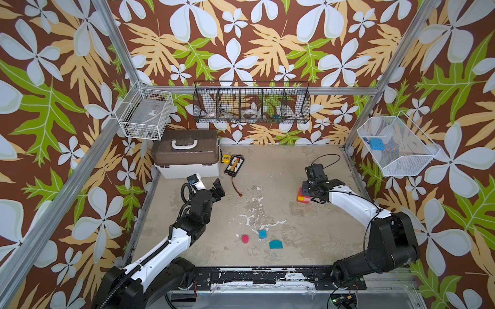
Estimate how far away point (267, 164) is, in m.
1.137
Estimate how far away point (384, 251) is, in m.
0.439
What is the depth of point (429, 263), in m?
0.693
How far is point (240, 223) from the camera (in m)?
0.909
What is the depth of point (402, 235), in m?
0.474
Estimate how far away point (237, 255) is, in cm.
81.8
